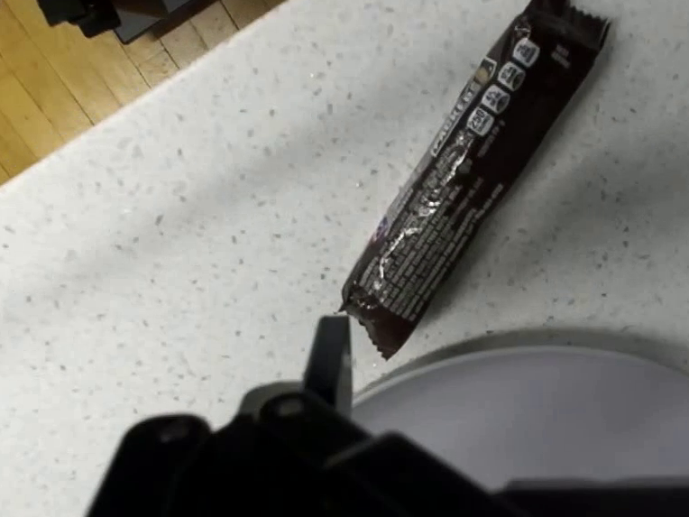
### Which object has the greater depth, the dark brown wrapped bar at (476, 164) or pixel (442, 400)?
pixel (442, 400)

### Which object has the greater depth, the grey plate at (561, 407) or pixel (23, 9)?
pixel (23, 9)

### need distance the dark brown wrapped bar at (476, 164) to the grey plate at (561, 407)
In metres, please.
0.113 m

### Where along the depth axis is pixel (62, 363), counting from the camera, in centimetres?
28.1 cm

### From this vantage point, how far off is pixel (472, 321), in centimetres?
26.2 cm

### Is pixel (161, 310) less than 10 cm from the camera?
nope

